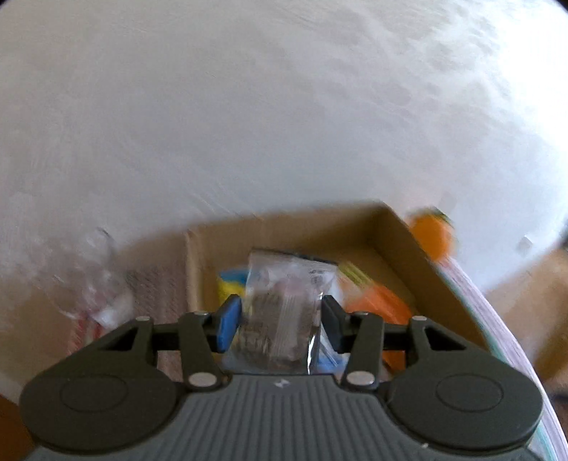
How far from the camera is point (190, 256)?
26.4 cm

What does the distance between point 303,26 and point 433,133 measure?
0.784 feet

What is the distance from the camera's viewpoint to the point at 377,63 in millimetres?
248

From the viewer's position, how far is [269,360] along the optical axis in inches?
4.87

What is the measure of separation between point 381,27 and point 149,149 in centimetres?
28.4

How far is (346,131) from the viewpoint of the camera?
0.964ft

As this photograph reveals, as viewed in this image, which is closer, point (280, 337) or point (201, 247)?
point (280, 337)

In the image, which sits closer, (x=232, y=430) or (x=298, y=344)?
(x=232, y=430)

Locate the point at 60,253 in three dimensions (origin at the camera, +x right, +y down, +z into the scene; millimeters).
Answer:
(-296, 28, 263)

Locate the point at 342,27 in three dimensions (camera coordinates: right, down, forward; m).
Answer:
(0.061, -0.212, 0.215)

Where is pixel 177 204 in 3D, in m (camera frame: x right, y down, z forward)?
(-0.120, -0.030, 0.286)

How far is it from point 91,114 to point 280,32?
20.0 cm

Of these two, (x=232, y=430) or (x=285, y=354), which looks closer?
(x=232, y=430)

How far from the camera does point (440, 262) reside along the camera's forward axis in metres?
0.366

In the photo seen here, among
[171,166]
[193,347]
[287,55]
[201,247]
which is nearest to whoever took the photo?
[193,347]

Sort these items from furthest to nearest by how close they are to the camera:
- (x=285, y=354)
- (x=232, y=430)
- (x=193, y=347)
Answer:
(x=285, y=354) → (x=193, y=347) → (x=232, y=430)

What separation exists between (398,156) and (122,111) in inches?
13.34

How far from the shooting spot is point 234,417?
4.6 cm

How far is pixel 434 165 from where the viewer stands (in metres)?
0.365

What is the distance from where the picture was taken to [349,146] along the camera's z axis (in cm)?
30.7

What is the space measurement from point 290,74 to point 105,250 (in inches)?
10.64

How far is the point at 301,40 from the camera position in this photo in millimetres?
216

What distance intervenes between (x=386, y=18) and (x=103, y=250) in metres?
0.412
